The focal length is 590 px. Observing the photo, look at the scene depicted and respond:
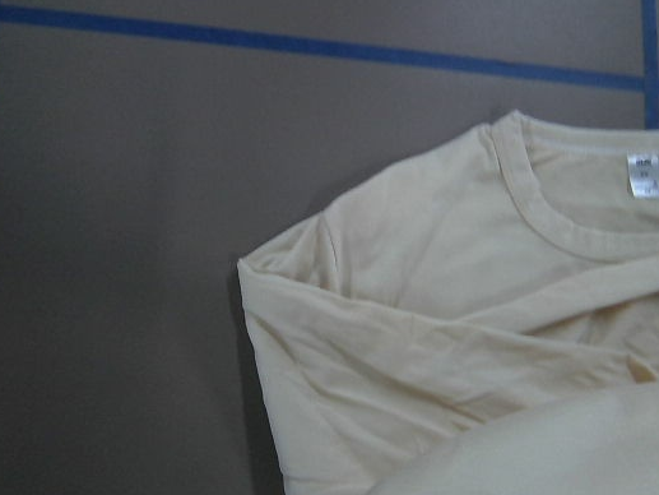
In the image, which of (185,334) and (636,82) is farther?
(636,82)

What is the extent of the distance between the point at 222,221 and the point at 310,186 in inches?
2.14

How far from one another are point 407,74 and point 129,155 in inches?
6.71

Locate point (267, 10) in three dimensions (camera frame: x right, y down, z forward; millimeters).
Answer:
(-37, -142, 357)

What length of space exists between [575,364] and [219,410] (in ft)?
0.67

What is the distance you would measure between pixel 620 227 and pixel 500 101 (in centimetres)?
10.6

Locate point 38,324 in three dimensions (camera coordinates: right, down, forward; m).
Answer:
(-0.157, 0.042, 0.320)

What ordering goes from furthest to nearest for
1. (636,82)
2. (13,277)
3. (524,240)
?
(636,82)
(524,240)
(13,277)

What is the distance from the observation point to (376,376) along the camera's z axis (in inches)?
13.06

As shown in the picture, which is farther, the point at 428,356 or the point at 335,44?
the point at 335,44

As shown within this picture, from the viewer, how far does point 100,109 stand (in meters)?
0.34

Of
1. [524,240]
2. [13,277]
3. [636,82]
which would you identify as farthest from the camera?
[636,82]

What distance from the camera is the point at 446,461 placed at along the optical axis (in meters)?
0.24

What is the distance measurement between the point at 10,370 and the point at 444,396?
0.24 metres

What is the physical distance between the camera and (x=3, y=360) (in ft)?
1.03

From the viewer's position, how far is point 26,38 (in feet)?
1.11

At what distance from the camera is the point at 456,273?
0.34m

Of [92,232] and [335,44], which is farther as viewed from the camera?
[335,44]

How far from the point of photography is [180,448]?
1.047ft

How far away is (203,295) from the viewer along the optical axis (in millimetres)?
331

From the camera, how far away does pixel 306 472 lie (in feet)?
1.02

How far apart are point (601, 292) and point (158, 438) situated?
266mm

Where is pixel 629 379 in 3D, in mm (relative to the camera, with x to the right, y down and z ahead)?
(176, 78, 347)
